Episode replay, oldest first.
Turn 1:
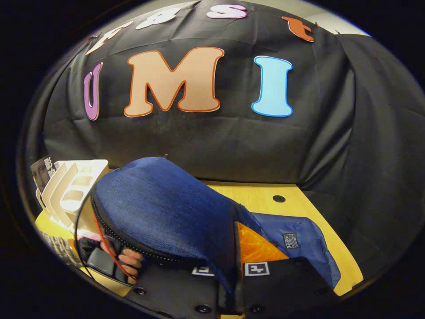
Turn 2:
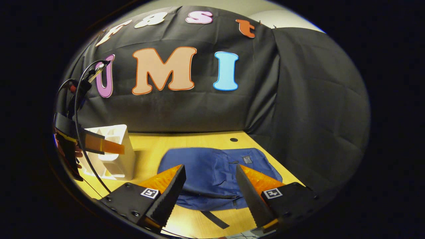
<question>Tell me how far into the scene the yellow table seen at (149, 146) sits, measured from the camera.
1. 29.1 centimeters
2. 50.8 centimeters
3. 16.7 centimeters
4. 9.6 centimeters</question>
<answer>2</answer>
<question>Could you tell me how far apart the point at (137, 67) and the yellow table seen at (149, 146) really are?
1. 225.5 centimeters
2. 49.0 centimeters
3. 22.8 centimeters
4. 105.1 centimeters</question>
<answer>2</answer>
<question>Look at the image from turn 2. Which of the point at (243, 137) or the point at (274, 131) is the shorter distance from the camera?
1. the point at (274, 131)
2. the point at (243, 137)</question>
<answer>2</answer>
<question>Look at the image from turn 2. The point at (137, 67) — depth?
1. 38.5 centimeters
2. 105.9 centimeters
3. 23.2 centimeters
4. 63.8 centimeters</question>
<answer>1</answer>
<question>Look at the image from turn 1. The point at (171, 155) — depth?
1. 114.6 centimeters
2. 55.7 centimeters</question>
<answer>2</answer>
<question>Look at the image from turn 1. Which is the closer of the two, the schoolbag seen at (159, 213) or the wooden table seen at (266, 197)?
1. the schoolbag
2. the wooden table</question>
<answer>1</answer>
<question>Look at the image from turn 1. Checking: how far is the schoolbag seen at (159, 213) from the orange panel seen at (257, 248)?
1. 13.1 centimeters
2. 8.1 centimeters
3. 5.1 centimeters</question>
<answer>2</answer>
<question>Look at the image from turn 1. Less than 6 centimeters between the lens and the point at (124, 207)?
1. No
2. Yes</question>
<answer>1</answer>
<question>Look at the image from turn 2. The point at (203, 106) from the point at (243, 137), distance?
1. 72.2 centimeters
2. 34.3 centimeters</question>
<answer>2</answer>
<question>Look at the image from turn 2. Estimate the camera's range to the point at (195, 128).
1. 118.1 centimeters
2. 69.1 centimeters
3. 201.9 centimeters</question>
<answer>2</answer>
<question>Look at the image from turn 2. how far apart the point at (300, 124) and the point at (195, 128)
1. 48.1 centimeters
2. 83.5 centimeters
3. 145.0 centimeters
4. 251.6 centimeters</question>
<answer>2</answer>
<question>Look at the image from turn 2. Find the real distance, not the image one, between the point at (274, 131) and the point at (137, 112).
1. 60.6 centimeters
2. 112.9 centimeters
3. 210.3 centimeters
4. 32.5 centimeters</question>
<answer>2</answer>
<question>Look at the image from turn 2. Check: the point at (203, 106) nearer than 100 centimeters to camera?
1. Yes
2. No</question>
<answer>1</answer>
